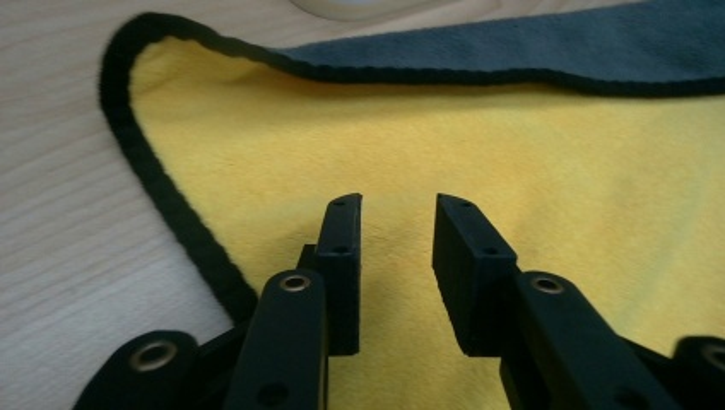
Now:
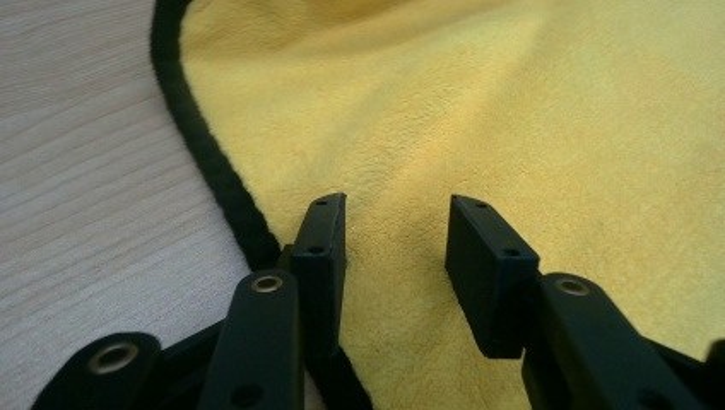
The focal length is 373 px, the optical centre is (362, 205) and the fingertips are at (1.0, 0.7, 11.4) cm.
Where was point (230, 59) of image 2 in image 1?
[180, 98]
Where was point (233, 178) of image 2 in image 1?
[191, 216]
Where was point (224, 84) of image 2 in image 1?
[176, 123]
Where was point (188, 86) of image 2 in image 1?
[140, 129]
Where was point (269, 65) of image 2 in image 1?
[220, 100]
